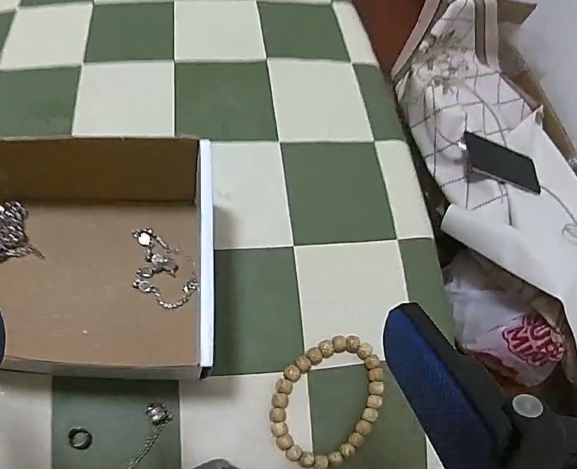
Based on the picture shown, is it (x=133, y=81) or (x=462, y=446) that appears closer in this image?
(x=462, y=446)

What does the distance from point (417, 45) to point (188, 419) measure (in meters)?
0.709

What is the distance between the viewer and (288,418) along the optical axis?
10.28 inches

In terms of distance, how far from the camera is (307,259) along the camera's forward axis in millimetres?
301

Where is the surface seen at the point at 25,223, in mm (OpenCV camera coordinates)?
(-170, -3, 267)

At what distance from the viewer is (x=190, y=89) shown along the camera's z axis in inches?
13.19

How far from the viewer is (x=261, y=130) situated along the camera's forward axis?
1.091 feet

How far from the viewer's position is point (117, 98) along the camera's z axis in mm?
320

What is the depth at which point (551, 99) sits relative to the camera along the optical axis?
805 millimetres

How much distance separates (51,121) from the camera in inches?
11.85

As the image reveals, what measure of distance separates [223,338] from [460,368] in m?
0.200

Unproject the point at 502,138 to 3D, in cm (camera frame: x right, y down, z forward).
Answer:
(37.2, -14.8, 72.0)

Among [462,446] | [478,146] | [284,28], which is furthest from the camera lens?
[478,146]

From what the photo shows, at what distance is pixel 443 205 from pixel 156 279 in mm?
555

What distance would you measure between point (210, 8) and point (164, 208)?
20.2cm

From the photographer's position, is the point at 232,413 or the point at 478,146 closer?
the point at 232,413

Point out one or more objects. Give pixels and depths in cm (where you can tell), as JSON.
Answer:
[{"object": "bunched silver chain", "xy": [2, 233]}, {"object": "phone", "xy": [500, 164], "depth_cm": 68.0}, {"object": "open cardboard box", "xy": [77, 160], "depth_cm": 24.1}, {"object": "wooden bead bracelet", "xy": [328, 401]}, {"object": "black ring", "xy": [79, 438]}, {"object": "thinner silver chain", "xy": [163, 269]}]

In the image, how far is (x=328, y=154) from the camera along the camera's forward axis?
0.336 m
